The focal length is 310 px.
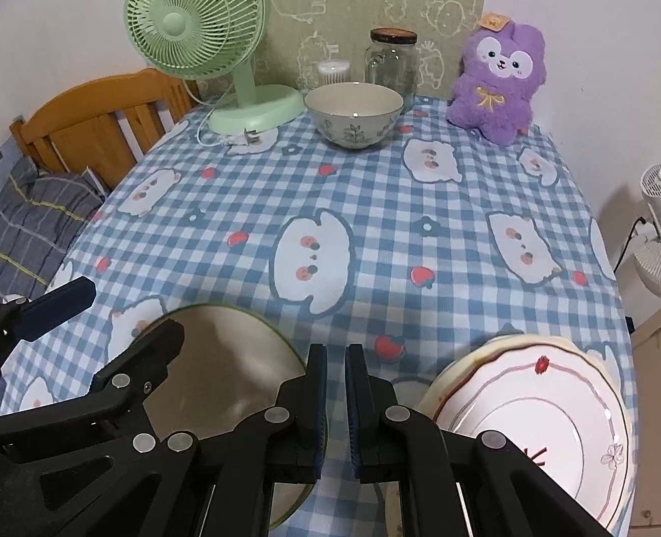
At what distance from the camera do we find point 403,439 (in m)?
0.065

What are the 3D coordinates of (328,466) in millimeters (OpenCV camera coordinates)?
(-2, 138, 185)

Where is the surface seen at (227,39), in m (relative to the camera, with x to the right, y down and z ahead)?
(-0.127, -0.283, 0.287)

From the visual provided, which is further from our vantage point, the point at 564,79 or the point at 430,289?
the point at 564,79

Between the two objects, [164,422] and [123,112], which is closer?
[164,422]

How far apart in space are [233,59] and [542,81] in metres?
0.457

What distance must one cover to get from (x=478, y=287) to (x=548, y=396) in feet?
0.400

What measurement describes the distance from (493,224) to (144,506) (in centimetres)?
36.0

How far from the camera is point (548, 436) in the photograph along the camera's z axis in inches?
6.13

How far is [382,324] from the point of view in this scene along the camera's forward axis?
247mm

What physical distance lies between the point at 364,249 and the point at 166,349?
0.213 meters

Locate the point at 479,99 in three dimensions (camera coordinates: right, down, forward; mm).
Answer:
(222, -257, 375)

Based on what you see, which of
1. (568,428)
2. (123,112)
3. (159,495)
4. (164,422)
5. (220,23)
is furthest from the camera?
(123,112)

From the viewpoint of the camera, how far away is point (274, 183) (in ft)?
1.182

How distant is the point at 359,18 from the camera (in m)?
0.398

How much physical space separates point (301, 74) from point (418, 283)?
47.5cm

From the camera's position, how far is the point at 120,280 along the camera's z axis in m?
0.287

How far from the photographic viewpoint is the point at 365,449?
6.6cm

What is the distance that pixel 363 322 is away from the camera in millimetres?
250

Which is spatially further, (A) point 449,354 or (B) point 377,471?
(A) point 449,354

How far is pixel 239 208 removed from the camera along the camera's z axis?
0.337m

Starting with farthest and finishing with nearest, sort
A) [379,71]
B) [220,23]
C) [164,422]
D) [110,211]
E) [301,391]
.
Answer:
[379,71] > [110,211] > [220,23] > [164,422] > [301,391]

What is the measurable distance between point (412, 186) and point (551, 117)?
0.400 m
